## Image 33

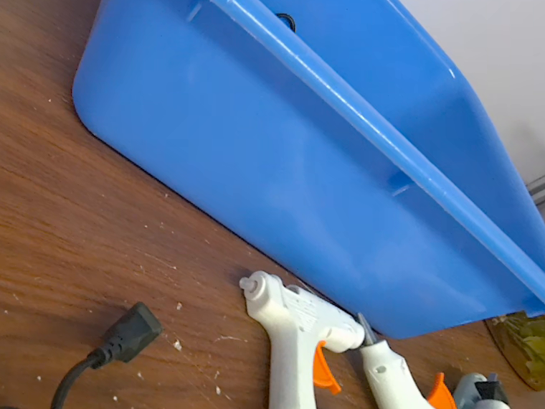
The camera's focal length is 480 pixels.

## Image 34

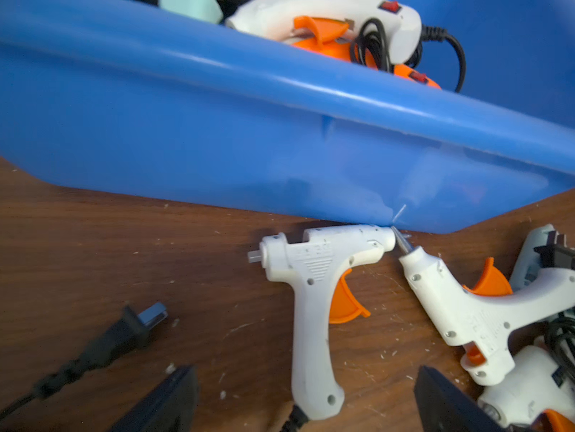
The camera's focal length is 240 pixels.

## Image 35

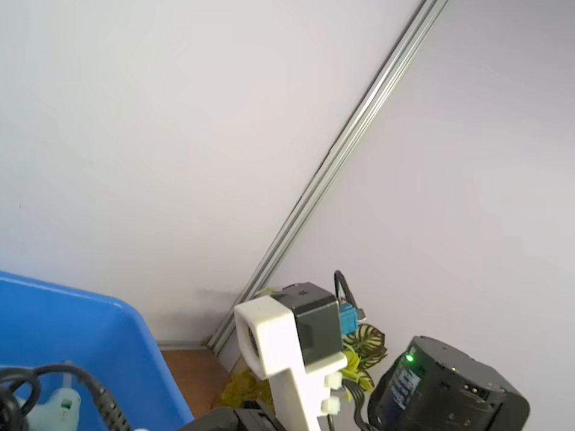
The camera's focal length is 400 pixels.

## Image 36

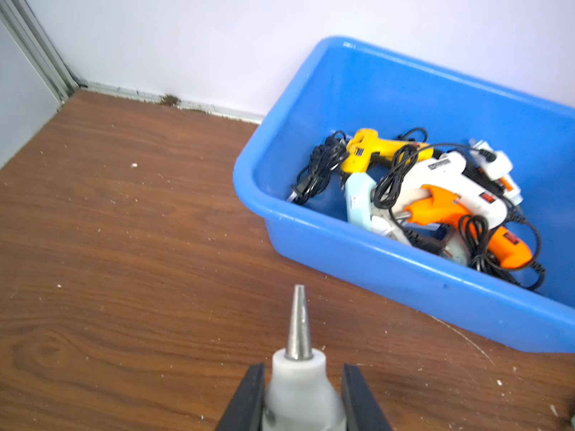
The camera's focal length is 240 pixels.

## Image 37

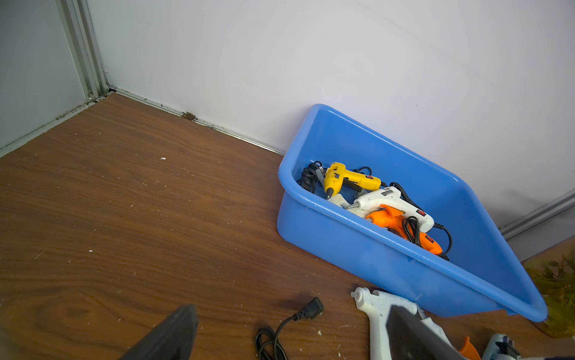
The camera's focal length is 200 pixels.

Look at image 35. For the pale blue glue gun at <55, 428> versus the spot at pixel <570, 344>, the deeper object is the spot at pixel <570, 344>.
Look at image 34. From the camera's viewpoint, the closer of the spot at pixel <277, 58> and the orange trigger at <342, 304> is the spot at pixel <277, 58>.
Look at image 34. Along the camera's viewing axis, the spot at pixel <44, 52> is 71mm out.
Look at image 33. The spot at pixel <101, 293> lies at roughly 238mm from the camera.
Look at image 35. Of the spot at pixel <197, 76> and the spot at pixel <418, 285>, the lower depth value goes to the spot at pixel <197, 76>.
